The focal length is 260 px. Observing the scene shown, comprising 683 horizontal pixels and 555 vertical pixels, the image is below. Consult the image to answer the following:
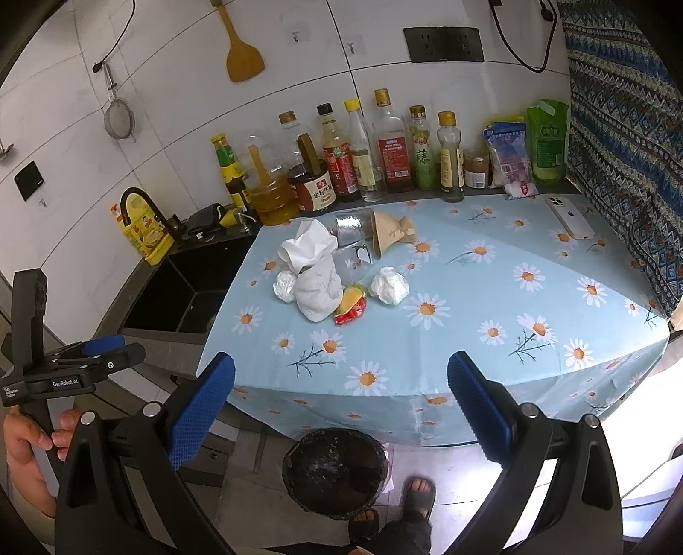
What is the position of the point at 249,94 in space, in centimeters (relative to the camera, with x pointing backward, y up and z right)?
(-49.3, 46.0, -21.8)

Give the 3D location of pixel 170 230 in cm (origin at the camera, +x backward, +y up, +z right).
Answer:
(-71.3, 17.0, -54.4)

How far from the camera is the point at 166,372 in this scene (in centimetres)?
42.8

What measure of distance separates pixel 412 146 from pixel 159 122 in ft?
2.375

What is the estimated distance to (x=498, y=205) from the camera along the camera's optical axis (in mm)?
476

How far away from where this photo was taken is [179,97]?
0.484 metres

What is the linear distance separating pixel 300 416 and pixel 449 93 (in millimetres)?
772

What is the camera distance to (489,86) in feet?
1.290

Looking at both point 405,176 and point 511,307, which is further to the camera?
point 405,176

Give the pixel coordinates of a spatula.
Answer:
(243, 54)

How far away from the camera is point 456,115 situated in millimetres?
471

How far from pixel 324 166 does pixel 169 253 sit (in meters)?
0.600

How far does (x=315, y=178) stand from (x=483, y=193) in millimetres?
391

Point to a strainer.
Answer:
[120,118]

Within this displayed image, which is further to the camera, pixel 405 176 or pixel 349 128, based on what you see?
pixel 405 176

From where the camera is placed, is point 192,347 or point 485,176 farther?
point 485,176

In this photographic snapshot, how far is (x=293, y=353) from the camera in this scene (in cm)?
37.6

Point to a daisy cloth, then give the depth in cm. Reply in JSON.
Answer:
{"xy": [470, 308], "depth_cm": 34.3}

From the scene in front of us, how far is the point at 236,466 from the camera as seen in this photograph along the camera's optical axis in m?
0.982

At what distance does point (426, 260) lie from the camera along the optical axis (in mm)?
430
